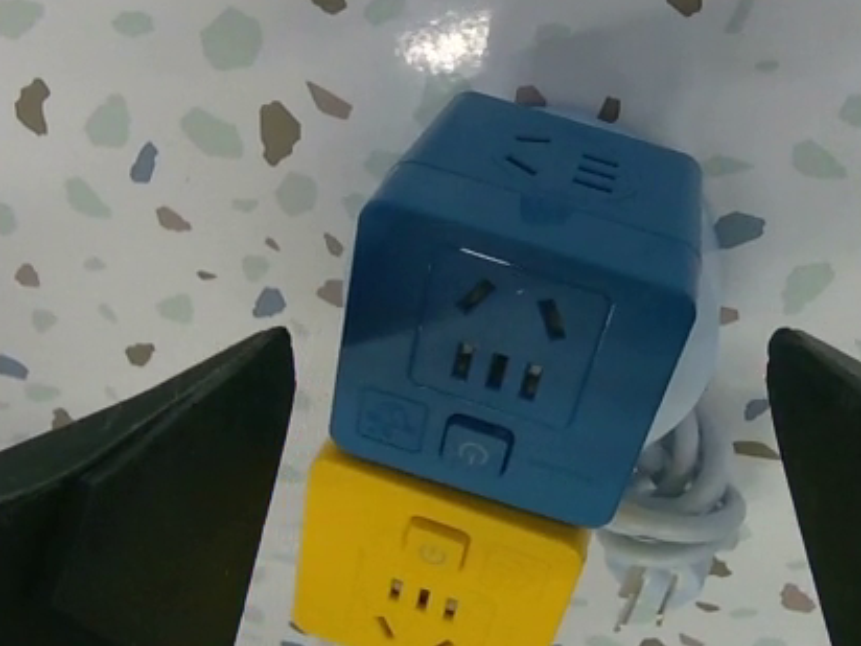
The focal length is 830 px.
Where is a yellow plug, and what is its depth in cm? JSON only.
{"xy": [433, 580], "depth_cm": 17.3}
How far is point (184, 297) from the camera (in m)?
0.272
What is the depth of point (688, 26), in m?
0.195
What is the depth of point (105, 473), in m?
0.086
